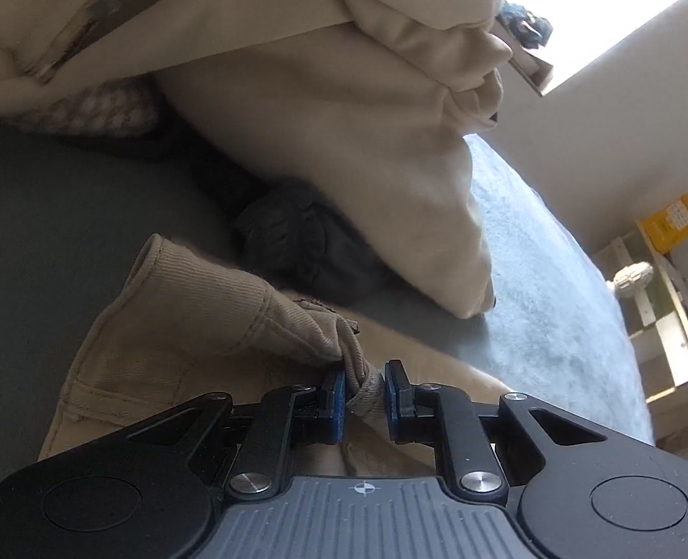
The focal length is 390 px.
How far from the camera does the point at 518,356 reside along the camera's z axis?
0.34 meters

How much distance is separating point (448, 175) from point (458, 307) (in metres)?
0.10

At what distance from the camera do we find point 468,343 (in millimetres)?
299

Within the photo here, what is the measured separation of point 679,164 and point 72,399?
6.041 feet

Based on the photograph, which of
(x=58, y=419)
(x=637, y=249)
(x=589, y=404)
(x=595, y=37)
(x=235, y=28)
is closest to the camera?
(x=58, y=419)

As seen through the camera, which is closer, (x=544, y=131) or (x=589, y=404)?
(x=589, y=404)

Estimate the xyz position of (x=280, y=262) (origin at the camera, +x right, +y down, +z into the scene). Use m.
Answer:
(-0.031, -0.009, 0.191)

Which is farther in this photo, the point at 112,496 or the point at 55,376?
the point at 55,376

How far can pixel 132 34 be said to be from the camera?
0.12 meters

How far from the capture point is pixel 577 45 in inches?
42.00

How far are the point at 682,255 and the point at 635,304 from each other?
463 mm

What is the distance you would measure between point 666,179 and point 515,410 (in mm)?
1747

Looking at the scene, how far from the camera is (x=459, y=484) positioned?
2.40 inches

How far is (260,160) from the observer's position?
0.645 feet

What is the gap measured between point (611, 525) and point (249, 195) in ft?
0.66

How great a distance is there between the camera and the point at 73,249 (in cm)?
14.7

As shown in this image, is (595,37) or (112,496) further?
(595,37)

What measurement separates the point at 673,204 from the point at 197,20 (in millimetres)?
1725

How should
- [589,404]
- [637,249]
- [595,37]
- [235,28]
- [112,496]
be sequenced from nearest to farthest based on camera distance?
[112,496], [235,28], [589,404], [595,37], [637,249]

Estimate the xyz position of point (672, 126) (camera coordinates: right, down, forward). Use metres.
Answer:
(1.243, -0.601, 1.025)

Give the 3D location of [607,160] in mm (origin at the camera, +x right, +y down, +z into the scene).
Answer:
(1004, -469, 1222)

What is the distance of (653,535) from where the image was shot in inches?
1.47

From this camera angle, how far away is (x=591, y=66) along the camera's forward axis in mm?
993
